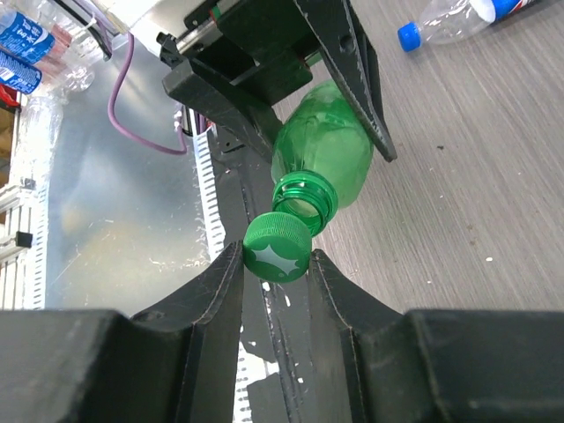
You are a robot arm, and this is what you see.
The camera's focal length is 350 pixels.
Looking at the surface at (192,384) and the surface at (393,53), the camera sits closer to the surface at (192,384).
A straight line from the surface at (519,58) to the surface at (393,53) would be 0.142 metres long.
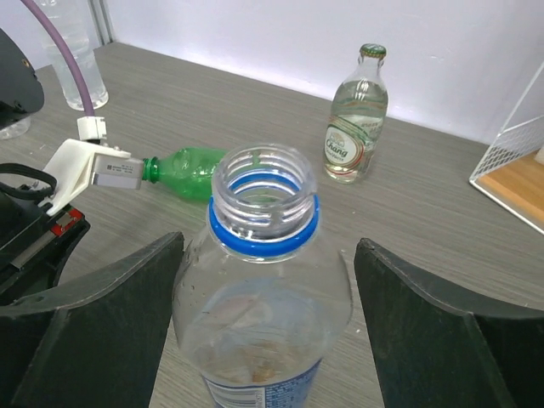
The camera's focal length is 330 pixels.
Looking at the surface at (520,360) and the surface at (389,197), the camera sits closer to the surface at (520,360).
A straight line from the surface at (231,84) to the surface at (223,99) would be 0.063 metres long.
